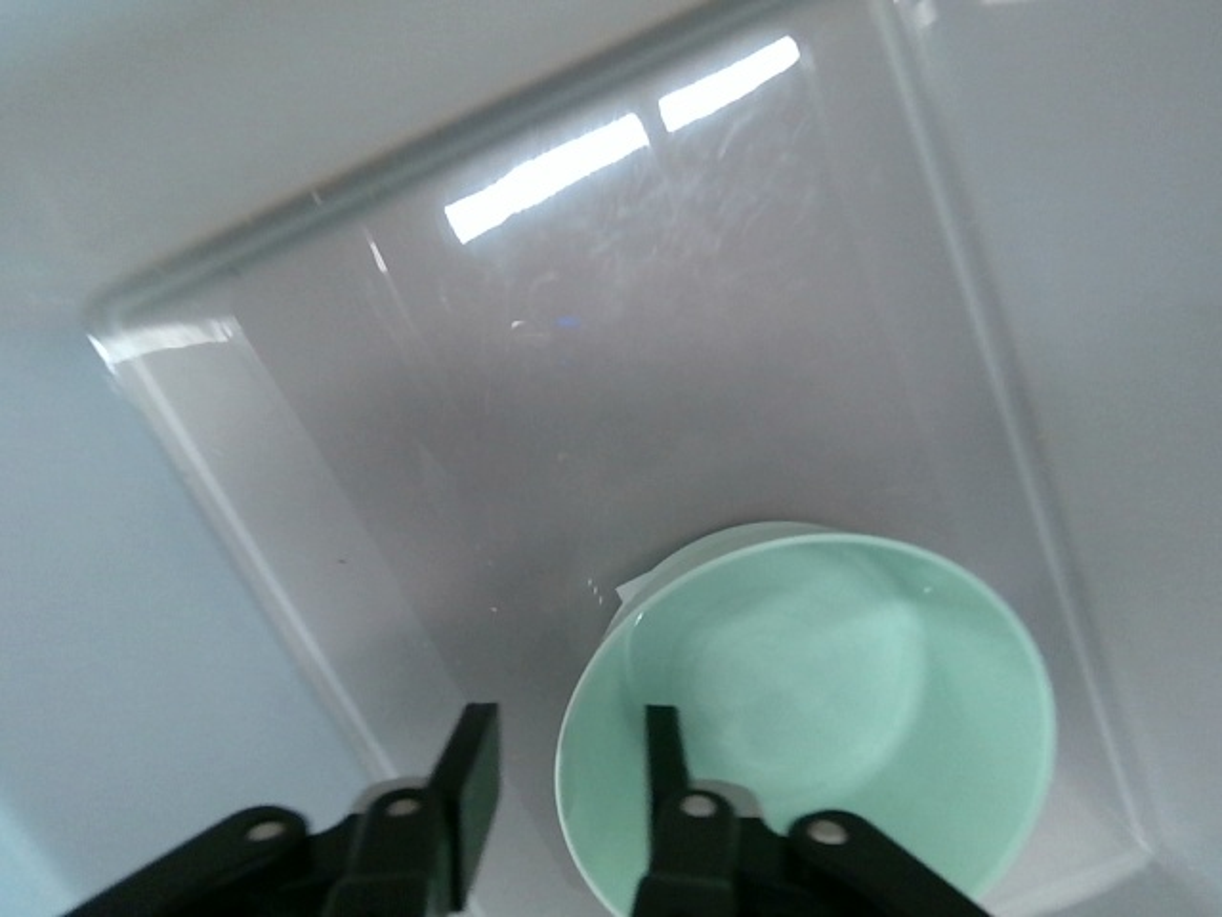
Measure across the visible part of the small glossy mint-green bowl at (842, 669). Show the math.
True size ≈ 11.8 cm
Edge pixels: (562, 726), (1050, 699)
Size in the image = √((1050 - 562)² + (726 - 699)²) = 489 px
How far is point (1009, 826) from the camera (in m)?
0.184
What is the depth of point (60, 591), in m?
0.193
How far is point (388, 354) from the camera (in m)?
0.187
